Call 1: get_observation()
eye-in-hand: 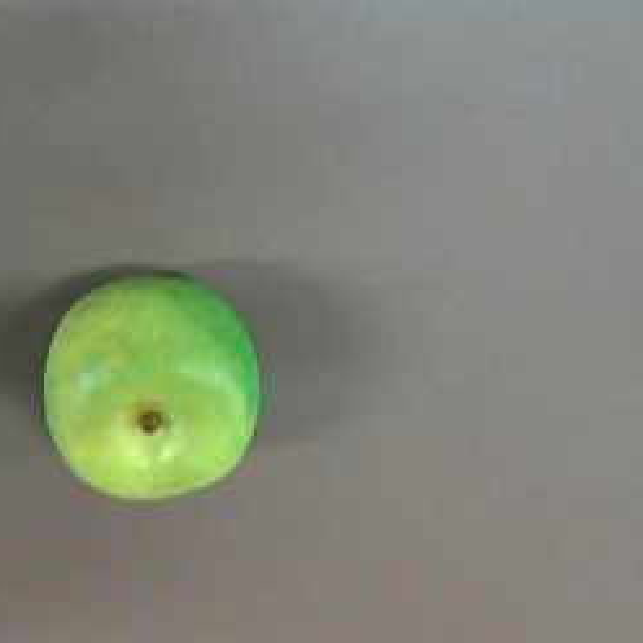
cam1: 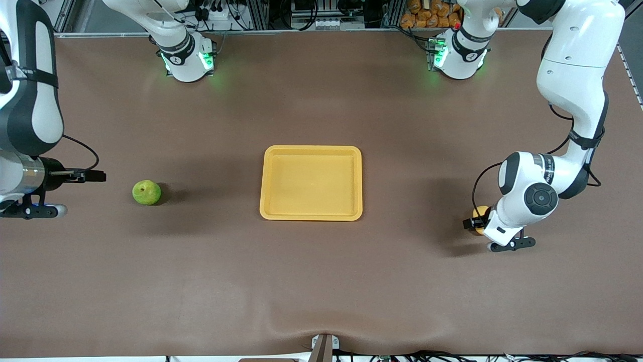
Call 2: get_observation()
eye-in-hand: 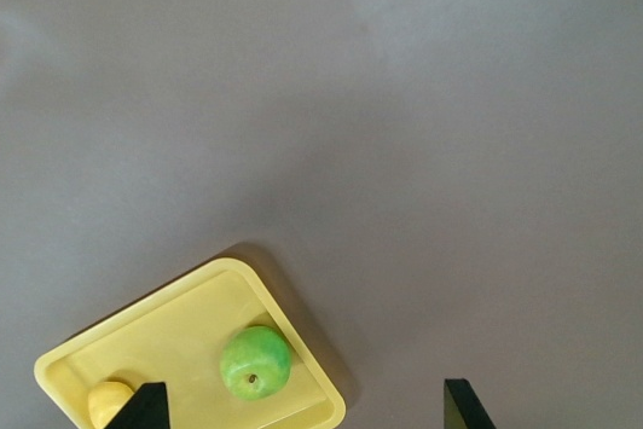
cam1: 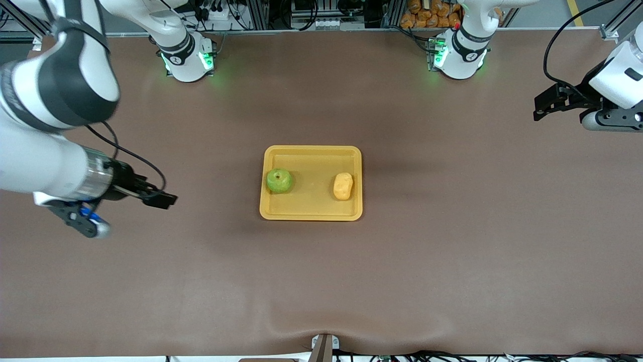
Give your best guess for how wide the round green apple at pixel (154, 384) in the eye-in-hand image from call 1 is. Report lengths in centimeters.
roughly 7.7 cm
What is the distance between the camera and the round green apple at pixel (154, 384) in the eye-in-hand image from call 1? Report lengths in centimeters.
roughly 34.5 cm
